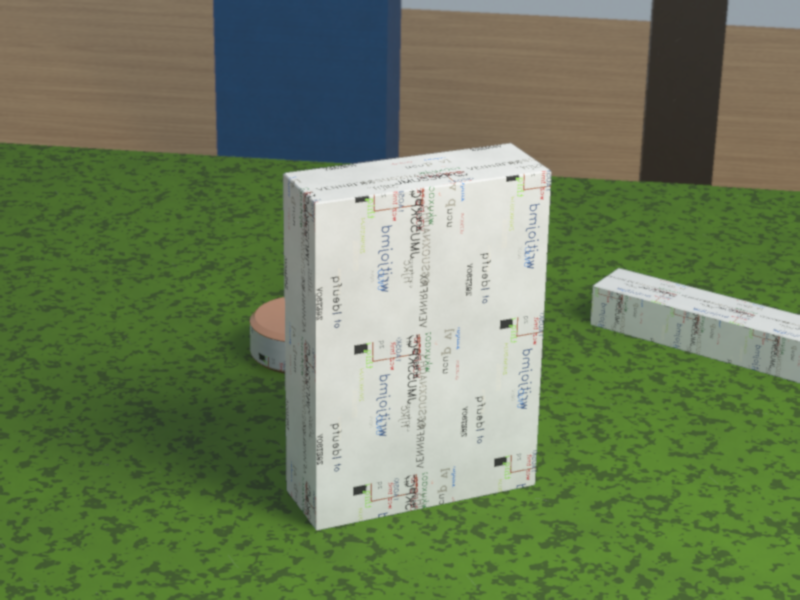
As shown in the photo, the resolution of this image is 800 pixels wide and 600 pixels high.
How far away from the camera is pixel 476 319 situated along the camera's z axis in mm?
1224

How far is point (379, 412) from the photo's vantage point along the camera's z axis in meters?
1.221

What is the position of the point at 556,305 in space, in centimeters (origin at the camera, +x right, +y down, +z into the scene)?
(13.5, 0.5, 158.4)

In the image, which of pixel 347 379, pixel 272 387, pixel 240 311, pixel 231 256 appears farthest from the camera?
pixel 231 256

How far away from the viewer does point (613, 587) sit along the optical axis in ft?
3.874

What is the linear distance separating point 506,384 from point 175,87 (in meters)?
4.051

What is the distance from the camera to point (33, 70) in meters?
5.315

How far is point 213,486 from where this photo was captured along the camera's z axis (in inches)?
50.82

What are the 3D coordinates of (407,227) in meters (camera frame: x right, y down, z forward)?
(0.005, -0.046, 1.175)

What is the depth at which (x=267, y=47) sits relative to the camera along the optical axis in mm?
3981

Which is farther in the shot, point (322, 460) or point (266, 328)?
point (266, 328)

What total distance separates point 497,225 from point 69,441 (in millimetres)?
373

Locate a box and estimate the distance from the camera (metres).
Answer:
[413, 330], 1.207 metres

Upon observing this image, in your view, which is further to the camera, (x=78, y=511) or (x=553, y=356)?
(x=553, y=356)

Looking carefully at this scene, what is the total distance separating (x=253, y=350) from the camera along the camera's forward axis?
4.815ft

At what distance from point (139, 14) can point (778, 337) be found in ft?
15.338

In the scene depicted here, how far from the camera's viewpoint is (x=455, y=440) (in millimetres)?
1256

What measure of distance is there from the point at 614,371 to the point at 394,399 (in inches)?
11.89
